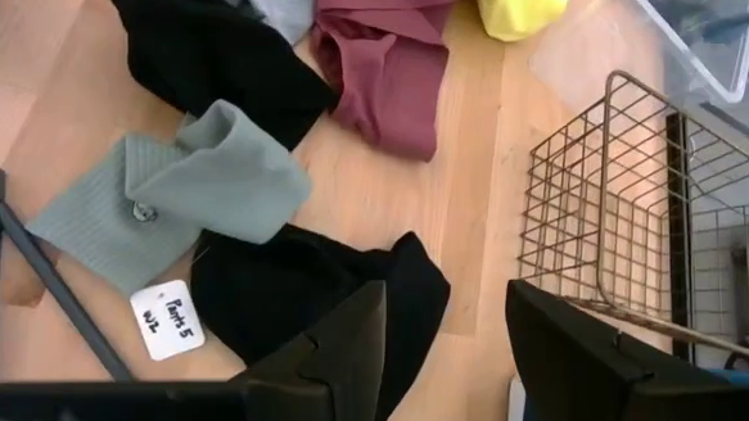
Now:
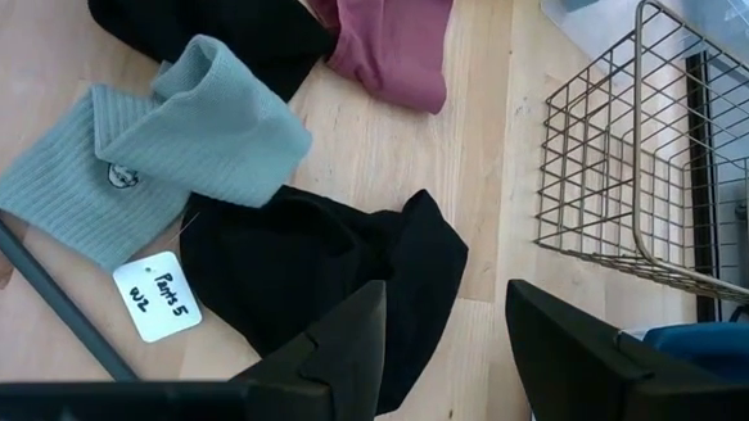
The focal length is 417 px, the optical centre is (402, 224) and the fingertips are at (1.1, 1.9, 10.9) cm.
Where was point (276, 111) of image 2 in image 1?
[282, 163]
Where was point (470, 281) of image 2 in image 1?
[452, 317]
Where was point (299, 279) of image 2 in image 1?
[295, 309]
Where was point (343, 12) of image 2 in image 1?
[347, 72]
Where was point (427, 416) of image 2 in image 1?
out of view
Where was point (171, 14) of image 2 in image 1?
[198, 77]
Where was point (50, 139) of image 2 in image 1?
[87, 178]
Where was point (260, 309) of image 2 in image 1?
[257, 335]
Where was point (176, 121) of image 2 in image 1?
[198, 170]
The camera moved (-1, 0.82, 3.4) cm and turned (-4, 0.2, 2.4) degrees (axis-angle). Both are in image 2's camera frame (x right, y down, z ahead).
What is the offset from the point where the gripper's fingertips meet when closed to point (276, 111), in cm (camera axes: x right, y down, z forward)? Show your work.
Same point in image 1: (282, 163)
Lens distortion: small
Corrected for the turn = (282, 163) rotated by (4, -0.2, -2.4) degrees = (276, 138)
Shift in y = 138 − 111 = 27 px
Pixels from centre = 138 − 224 = -86 px
Depth = (focal length × move down − pixels from centre × move ahead) ÷ shift = (417 × 0.82 − (-86) × 3.4) ÷ 27 = (341.94 − (-292.4)) ÷ 27 = 634.34 ÷ 27 = 23.5 cm
Right of the camera = (x − centre x) × depth ÷ focal length = (276 − 402) × 23.5 ÷ 417 = -7.1 cm
Down from the camera = (y − centre y) × depth ÷ focal length = (111 − 224) × 23.5 ÷ 417 = -6.4 cm
Offset = (right, down, depth) − fingertips = (-7.1, -6.4, 23.5) − (1.1, 1.9, 10.9) = (-8.2, -8.3, 12.6) cm
If I closed now, would that point be between the fingertips? no
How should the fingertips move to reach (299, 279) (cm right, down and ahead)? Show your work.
Same point in image 1: (295, 309)
Lens distortion: small
Corrected for the turn = (295, 309) rotated by (4, -0.2, -2.4) degrees = (298, 283)
Shift in y = 283 − 279 = 4 px, too small to triangulate
Depth by eye ≈ 24.9 cm
Right of the camera = (x − centre x) × depth ÷ focal length = (299 − 402) × 24.9 ÷ 417 = -6.2 cm
Down from the camera = (y − centre y) × depth ÷ focal length = (279 − 224) × 24.9 ÷ 417 = 3.3 cm
Offset = (right, down, depth) − fingertips = (-6.2, 3.3, 24.9) − (1.1, 1.9, 10.9) = (-7.3, 1.4, 14.0) cm
If I closed now, would that point be between the fingertips? no
